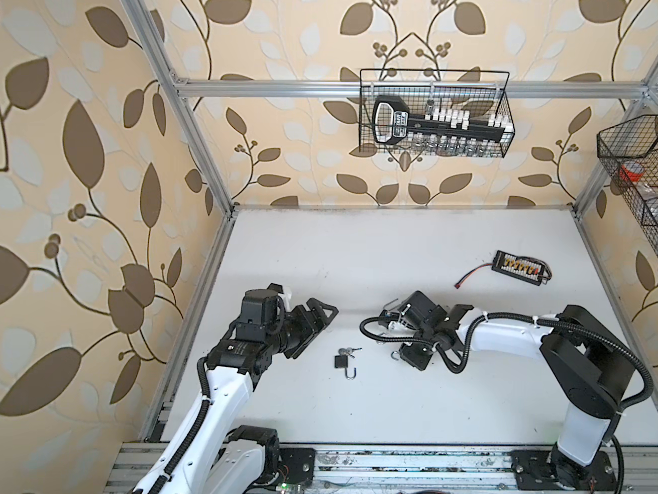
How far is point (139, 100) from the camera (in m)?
0.85
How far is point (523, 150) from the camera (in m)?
1.09
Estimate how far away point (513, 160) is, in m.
1.12
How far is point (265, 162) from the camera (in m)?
1.13
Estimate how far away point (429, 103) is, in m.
0.82
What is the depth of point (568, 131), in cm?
104.6
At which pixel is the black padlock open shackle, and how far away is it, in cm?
(340, 361), 89.9 cm
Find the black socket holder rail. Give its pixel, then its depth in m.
(393, 117), 0.851 m
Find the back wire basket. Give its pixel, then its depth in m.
(443, 113), 0.832 m
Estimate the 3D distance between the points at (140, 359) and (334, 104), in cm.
77.9
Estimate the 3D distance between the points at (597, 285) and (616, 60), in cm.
58.4
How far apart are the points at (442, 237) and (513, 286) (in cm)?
26.5
